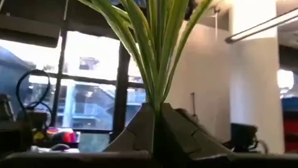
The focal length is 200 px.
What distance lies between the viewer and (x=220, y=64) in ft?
11.692

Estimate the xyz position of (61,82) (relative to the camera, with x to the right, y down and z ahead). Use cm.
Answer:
(-150.3, -2.7, 340.4)

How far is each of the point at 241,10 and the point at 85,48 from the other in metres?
2.600

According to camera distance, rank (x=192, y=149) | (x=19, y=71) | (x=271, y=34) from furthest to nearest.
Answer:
(x=271, y=34), (x=19, y=71), (x=192, y=149)

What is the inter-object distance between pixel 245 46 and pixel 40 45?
3247 mm

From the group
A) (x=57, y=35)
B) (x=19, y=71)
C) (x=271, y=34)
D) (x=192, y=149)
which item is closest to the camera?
(x=192, y=149)

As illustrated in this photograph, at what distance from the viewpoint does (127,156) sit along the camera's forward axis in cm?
3.5

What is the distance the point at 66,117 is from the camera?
3.397 m

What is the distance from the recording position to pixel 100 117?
144.10 inches

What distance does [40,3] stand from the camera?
3241mm

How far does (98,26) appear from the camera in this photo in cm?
364.5

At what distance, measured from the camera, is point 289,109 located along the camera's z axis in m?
3.446

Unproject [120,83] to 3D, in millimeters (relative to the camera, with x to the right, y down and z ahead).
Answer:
(-98, -4, 685)

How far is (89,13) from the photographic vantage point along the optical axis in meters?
3.586

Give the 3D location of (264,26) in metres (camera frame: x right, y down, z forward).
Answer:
(1.500, -0.756, 2.674)

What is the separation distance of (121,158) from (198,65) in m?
3.687

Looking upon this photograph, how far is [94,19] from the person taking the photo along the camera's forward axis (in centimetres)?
361.9

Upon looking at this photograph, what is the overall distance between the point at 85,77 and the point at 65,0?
1398mm

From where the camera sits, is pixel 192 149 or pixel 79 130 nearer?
pixel 192 149

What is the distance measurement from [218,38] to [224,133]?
1.645m

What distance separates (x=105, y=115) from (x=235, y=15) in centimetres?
269.5

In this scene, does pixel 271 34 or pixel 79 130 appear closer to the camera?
pixel 271 34
